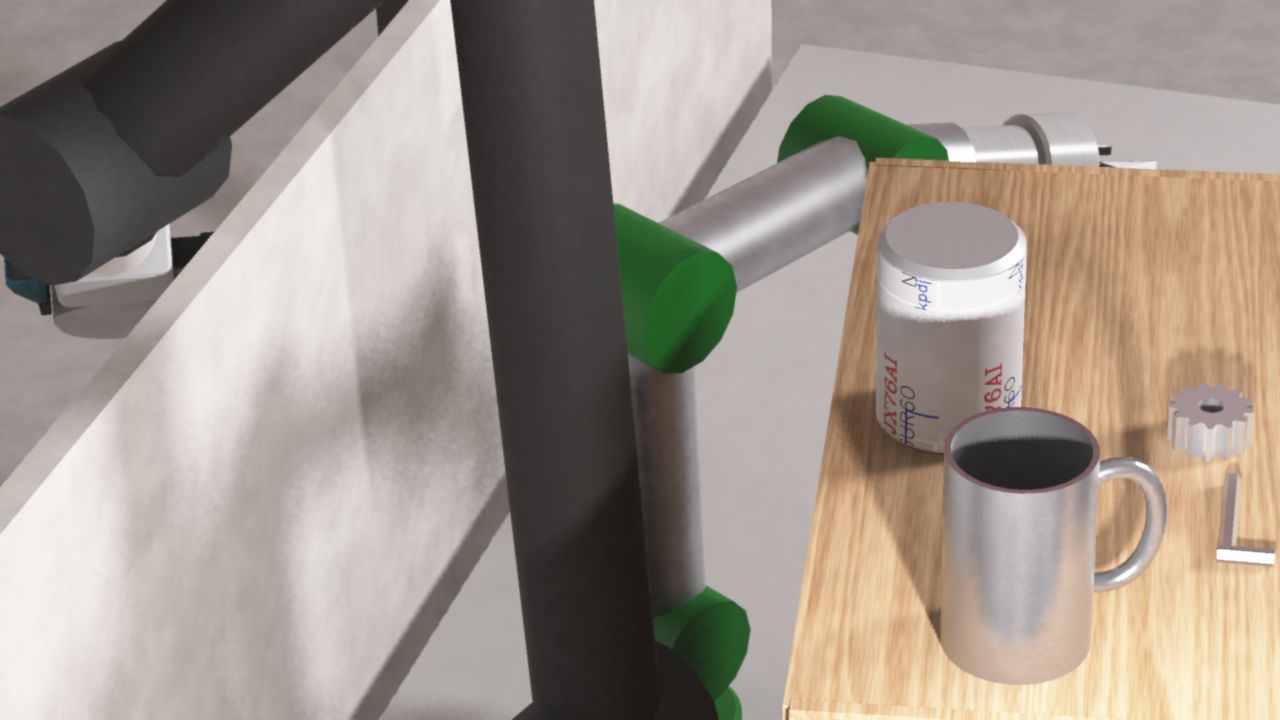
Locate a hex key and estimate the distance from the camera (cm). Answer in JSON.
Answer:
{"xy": [1231, 528], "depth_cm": 172.4}

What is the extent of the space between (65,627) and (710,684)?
478 millimetres

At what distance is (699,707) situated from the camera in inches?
84.02

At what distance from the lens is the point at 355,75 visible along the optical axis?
2262 millimetres

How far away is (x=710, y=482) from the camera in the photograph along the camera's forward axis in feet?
8.435

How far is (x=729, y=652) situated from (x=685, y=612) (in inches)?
2.15

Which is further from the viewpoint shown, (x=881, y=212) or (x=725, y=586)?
(x=725, y=586)

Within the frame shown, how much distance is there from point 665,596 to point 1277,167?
93.7cm

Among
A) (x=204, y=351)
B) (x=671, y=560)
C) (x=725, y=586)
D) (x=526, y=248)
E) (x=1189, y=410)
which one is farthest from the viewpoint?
(x=725, y=586)

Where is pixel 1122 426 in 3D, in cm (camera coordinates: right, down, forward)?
(24.7, 3.4, 181.5)

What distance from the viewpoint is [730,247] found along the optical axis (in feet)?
7.036

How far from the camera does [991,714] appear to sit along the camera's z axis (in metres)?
1.619

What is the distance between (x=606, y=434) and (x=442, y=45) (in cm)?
46.2

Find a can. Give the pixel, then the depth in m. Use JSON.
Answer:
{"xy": [947, 320], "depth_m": 1.749}

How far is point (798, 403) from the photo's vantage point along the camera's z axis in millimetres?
2655

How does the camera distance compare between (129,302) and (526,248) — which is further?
(129,302)

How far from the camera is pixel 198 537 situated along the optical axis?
82.45 inches

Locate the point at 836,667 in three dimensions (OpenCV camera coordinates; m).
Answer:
(0.091, 0.143, 1.652)

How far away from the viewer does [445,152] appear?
240.1cm
